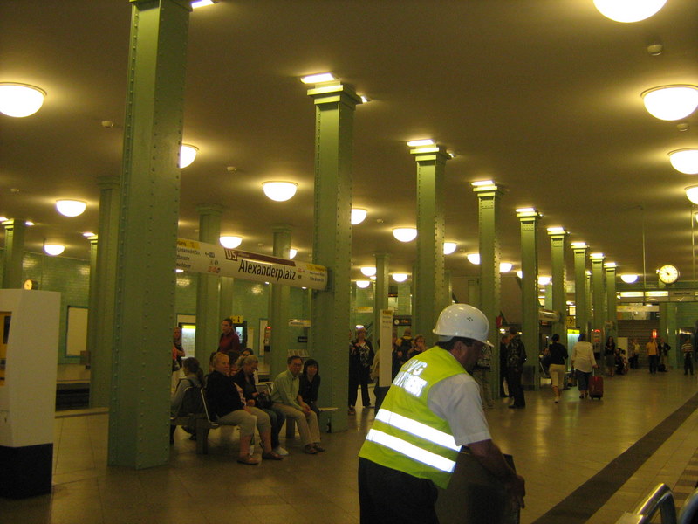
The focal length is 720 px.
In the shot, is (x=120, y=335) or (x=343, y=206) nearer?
(x=120, y=335)

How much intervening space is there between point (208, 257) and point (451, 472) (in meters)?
6.33

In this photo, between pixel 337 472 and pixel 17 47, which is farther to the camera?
pixel 17 47

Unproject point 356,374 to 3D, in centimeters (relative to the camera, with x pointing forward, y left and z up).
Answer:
(1438, -15, -225)

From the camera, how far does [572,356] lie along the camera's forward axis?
63.7 ft

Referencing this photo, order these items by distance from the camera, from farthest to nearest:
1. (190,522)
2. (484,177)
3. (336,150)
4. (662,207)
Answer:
(662,207) > (484,177) > (336,150) > (190,522)

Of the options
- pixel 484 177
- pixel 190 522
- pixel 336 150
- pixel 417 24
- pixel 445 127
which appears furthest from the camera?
pixel 484 177

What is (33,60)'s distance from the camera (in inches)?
409

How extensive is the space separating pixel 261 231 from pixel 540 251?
11.7 metres

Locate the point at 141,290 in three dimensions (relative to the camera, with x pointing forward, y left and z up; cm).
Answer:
(739, 214, -29)

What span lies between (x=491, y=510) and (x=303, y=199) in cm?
1802

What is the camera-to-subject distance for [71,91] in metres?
11.7

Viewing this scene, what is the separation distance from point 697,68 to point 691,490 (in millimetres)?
6030

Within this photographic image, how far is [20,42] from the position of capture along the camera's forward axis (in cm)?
972

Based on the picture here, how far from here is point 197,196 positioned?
20656 millimetres

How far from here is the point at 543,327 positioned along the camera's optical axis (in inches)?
914

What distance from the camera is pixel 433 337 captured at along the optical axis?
47.6ft

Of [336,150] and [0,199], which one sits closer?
[336,150]

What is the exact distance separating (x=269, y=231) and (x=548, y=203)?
1096cm

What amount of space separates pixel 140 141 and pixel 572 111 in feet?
25.5

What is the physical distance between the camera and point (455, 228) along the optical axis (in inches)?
989

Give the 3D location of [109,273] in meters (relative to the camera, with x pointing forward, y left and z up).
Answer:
(17.00, 5.69, -0.28)

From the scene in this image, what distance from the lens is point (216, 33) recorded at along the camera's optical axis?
9.38 m
